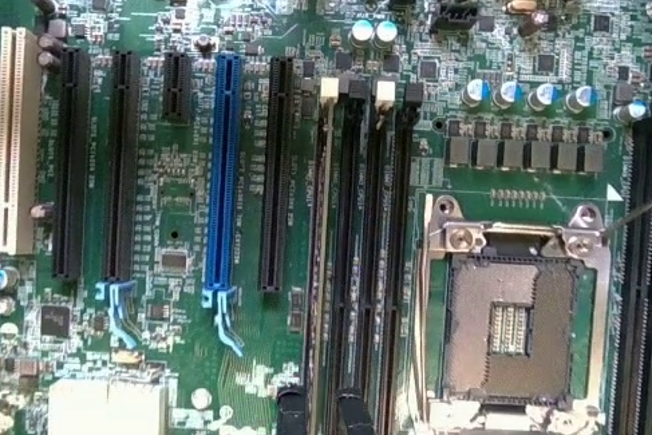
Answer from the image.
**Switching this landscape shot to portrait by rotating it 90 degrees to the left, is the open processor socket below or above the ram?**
above

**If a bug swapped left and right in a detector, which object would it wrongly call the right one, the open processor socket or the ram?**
the ram

